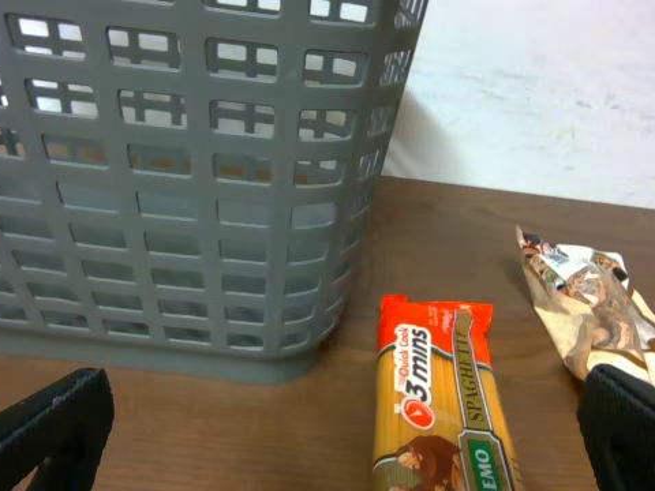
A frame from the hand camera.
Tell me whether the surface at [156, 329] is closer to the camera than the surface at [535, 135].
yep
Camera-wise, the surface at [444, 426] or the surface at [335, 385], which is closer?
surface at [444, 426]
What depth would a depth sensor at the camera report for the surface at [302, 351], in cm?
28.5
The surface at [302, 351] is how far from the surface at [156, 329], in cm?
8.9
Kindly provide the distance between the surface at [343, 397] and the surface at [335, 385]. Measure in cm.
1.1
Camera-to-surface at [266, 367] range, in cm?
28.8
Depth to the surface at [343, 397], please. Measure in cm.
29.7
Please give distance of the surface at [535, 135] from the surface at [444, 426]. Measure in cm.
46.4
